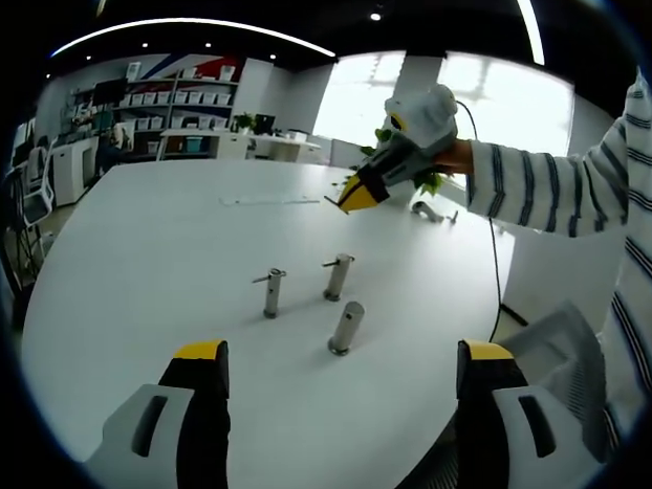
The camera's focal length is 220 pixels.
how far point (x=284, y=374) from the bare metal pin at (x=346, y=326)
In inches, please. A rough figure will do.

Approx. 3 inches.

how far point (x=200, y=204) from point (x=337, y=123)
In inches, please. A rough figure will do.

Approx. 153 inches.

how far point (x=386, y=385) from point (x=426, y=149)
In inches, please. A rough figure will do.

Approx. 10 inches.

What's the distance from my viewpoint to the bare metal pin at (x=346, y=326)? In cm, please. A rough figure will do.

Approx. 21 centimeters.

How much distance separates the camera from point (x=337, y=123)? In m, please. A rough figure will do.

Approx. 3.66 meters.

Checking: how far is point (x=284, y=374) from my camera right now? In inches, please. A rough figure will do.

Approx. 7 inches.

